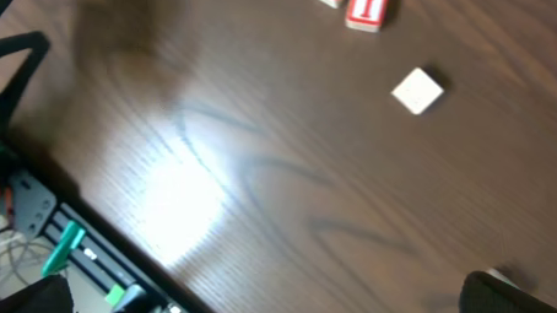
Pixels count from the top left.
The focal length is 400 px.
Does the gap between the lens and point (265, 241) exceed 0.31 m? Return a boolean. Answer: True
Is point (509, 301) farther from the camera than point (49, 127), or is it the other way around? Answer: point (49, 127)
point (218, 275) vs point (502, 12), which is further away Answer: point (218, 275)
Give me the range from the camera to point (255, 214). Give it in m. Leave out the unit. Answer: 0.428
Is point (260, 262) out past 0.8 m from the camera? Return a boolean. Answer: False
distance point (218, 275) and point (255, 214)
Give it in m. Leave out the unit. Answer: 0.085
